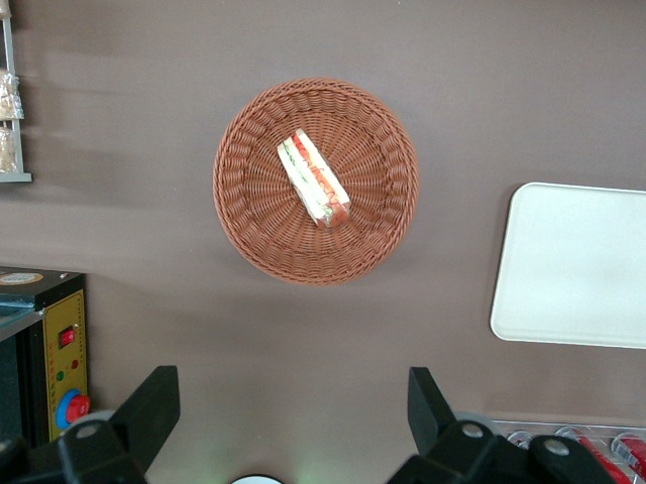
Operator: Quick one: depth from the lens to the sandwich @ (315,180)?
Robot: Close to 516 mm.
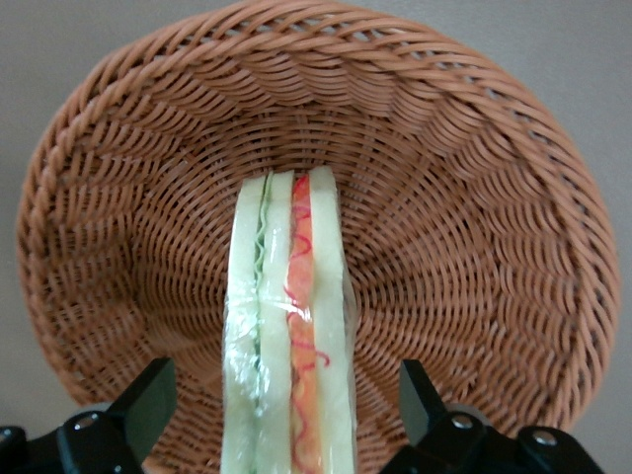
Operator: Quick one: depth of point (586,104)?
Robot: Close to 187 mm.
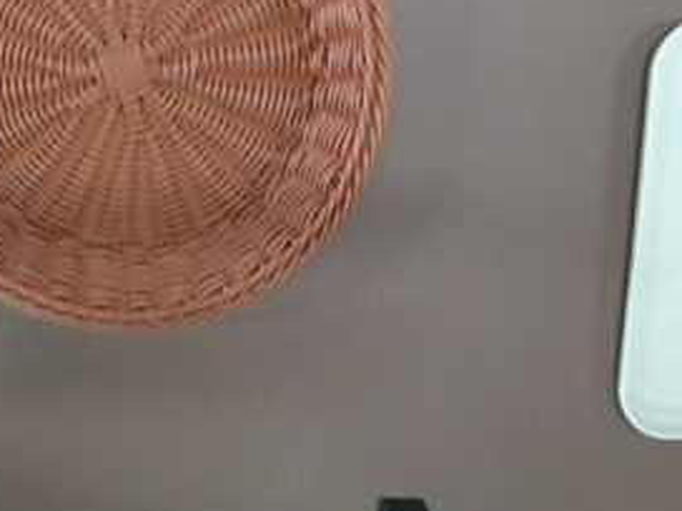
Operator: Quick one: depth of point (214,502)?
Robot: Close to 645 mm.
